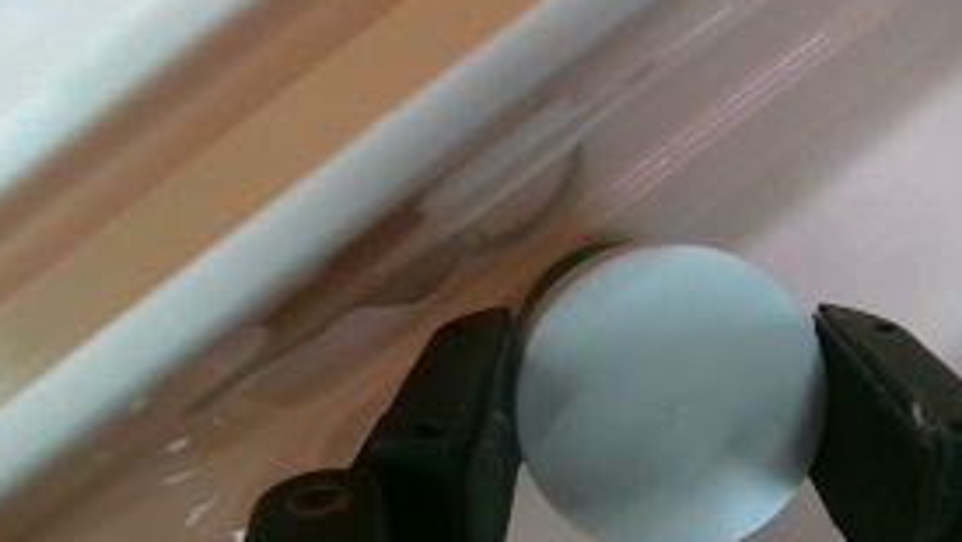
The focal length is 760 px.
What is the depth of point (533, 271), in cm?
15.5
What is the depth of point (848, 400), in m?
0.090
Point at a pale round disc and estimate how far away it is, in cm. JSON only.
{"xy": [669, 365], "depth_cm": 9.3}
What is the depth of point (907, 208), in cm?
15.9
